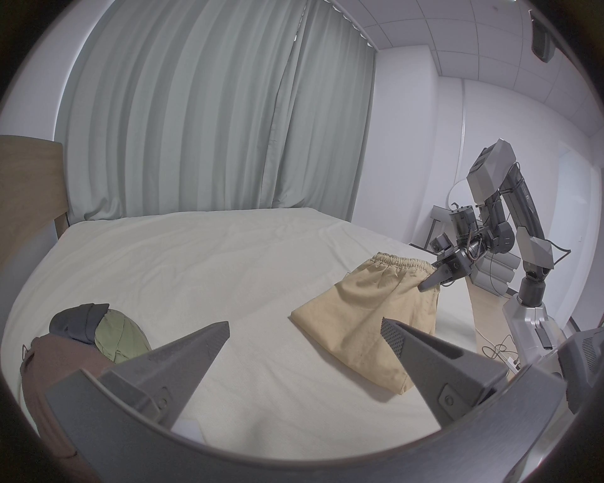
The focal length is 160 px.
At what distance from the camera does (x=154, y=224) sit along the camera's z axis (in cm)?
65.1

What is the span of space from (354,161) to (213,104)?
1.657 m

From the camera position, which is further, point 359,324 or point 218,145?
point 218,145

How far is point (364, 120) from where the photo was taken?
1.710 metres

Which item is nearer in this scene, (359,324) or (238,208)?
(359,324)

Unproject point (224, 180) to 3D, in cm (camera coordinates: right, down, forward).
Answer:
(-54.1, -43.1, 104.5)

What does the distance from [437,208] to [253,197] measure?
225.7cm

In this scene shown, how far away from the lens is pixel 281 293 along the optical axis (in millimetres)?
395

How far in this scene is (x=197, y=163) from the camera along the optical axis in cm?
87.7

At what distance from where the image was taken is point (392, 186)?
1.878 m

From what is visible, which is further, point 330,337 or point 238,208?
point 238,208

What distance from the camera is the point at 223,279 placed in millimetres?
402

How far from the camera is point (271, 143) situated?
114.8cm

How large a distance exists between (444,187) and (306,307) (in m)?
2.652

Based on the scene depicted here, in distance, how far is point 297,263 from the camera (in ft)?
1.806

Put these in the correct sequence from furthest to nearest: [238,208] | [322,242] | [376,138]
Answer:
[376,138] > [238,208] > [322,242]

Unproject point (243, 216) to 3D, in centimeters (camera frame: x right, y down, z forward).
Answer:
(-37.5, -16.3, 101.4)

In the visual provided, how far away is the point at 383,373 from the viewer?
7.79 inches

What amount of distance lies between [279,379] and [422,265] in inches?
12.78

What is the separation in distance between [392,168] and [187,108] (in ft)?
7.131

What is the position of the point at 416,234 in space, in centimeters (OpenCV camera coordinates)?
(170.7, -11.3, 212.3)

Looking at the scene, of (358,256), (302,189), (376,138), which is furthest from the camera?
(376,138)

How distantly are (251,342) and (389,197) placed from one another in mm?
2211
